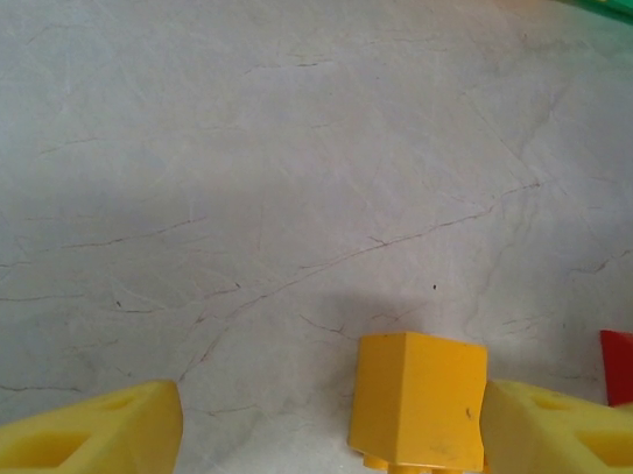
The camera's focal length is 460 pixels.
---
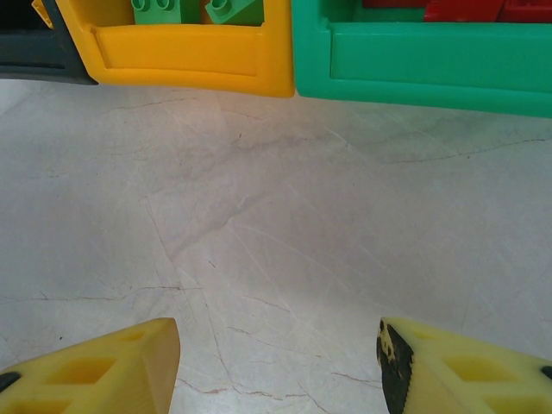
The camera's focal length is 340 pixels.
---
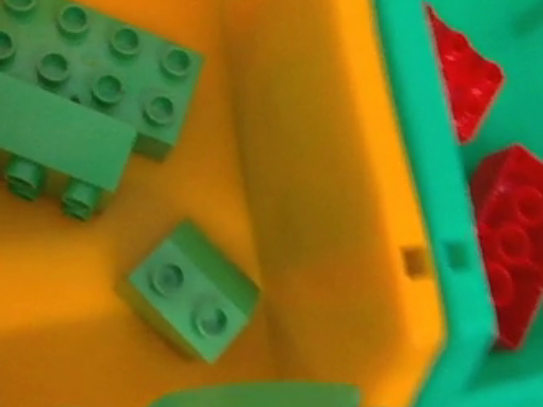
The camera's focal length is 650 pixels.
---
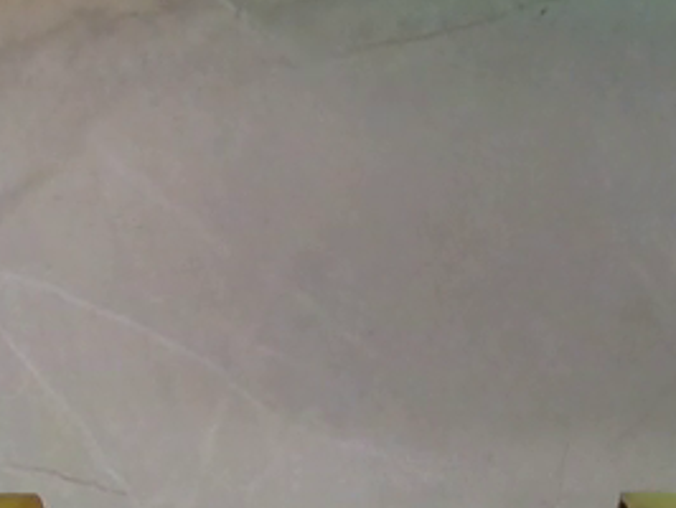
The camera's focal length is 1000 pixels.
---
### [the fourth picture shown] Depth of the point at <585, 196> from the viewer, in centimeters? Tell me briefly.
The camera is 15.2 cm from the point at <585, 196>.

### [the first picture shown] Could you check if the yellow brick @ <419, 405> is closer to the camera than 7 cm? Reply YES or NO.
NO

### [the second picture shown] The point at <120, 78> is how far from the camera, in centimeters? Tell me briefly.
It's about 17.9 cm away.

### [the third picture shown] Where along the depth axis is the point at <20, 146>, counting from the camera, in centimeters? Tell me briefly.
The point at <20, 146> sits about 15.9 cm away.

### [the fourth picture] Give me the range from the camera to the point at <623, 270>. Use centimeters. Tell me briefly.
15.0 cm or so.

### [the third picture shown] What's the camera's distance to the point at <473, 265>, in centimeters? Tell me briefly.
That's 14.4 cm.

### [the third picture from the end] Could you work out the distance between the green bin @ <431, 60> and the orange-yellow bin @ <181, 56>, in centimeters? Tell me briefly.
Looks like 10.9 cm.

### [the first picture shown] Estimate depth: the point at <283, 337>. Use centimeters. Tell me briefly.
Somewhere near 15.7 cm.

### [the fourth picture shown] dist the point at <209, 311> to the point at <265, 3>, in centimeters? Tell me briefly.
I get 5.4 cm.

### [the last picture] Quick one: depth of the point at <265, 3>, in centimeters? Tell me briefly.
Around 17.3 cm.

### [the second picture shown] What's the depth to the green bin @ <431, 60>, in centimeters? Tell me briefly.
Approximately 11.9 cm.

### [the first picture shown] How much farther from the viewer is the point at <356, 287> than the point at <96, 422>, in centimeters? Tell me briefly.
9.9 cm.

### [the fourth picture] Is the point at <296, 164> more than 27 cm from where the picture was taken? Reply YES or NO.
NO

